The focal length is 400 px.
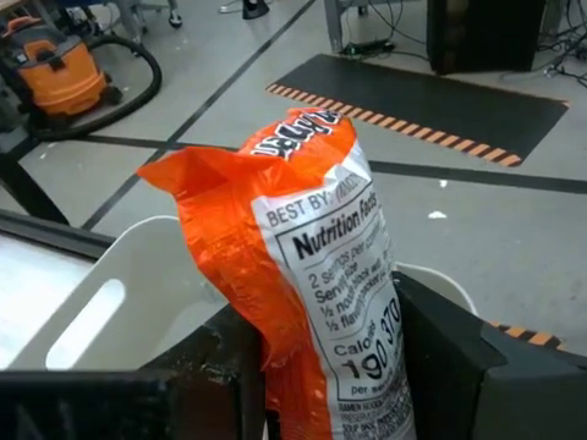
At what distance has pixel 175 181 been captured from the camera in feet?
0.228

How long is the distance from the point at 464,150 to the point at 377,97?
57.0 cm

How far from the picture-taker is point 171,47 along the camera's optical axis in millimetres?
3049

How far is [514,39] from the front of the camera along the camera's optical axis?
6.238 feet

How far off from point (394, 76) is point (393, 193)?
0.893 m

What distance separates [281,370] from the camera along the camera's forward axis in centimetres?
7.5

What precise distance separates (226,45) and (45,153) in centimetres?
141.7

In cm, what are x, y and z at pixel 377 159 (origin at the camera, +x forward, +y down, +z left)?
(168.7, -25.7, -35.6)

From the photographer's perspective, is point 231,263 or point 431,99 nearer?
point 231,263

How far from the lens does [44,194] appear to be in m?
0.499

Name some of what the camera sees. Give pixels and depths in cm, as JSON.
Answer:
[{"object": "orange-red Maruchan packet", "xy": [303, 232], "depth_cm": 6.4}]

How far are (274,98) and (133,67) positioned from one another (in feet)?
4.432

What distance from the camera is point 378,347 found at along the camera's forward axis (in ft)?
0.237

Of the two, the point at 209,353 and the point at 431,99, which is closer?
the point at 209,353

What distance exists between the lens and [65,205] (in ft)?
6.037

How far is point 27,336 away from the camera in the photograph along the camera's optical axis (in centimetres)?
29.8

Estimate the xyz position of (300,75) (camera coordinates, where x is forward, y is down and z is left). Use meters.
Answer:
(2.310, -0.847, -0.039)

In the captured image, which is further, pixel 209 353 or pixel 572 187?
pixel 572 187
